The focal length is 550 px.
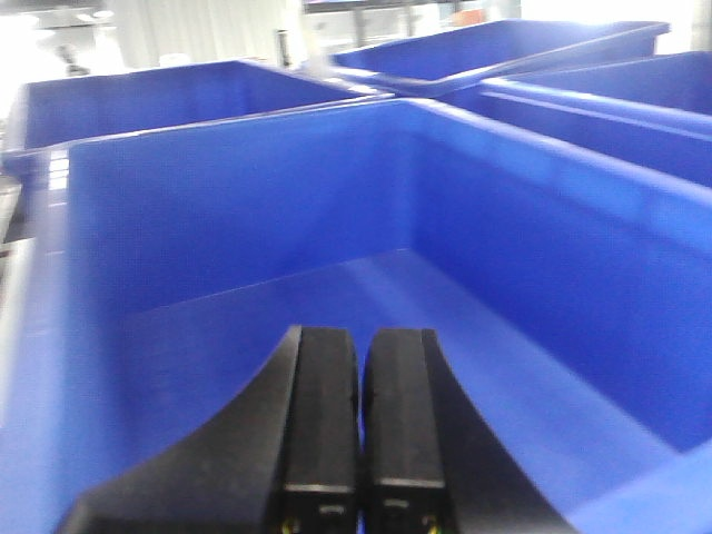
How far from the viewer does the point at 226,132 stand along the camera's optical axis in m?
0.463

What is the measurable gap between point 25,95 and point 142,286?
0.449m

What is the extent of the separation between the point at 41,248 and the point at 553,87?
1.963ft

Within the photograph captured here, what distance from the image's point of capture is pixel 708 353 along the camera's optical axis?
11.17 inches

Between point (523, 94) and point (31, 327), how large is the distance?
0.503 m

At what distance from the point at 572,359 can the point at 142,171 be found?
13.98 inches

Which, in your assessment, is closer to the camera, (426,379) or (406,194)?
(426,379)

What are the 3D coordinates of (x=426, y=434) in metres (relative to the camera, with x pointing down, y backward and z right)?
(0.029, -0.083, 0.013)

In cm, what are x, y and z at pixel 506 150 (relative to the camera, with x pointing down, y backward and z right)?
(-6.5, -39.0, 11.6)

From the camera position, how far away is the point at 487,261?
44.5cm

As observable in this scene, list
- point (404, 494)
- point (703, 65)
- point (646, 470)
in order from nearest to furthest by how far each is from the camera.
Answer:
point (404, 494) → point (646, 470) → point (703, 65)

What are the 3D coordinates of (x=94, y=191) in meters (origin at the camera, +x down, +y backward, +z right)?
(-0.040, -0.436, -0.197)

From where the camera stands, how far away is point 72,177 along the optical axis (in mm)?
419

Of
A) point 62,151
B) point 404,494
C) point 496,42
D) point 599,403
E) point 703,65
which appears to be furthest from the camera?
point 496,42

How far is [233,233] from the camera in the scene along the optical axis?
49.8 centimetres

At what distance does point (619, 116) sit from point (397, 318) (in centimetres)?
24.9

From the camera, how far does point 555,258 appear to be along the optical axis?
0.369 m

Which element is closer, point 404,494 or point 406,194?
point 404,494

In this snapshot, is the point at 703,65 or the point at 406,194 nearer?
the point at 406,194

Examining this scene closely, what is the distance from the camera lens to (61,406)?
0.587 ft

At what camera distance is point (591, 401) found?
356 millimetres

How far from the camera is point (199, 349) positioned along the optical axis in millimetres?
439

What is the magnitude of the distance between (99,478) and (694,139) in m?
0.429
